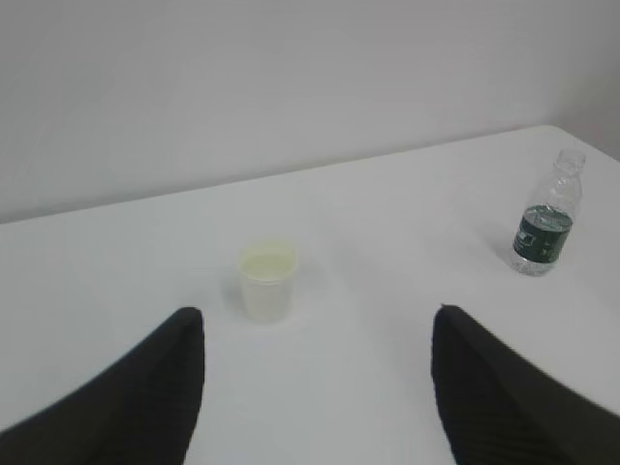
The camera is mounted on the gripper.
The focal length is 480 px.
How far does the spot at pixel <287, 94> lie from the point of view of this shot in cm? 76.3 centimeters
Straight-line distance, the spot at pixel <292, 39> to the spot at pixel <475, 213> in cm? 38.7 centimeters
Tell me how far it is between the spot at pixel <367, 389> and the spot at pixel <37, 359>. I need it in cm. 35.6 centimeters
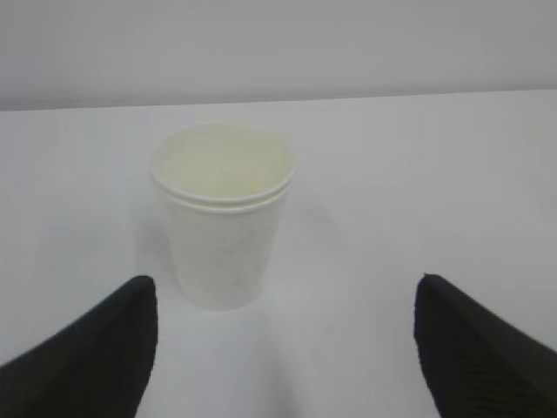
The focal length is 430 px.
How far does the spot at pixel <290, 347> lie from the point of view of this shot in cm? 22.9 centimeters
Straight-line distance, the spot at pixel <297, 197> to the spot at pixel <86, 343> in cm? 26.6 centimeters
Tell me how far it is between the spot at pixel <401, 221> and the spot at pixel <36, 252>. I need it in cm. 25.0 centimeters
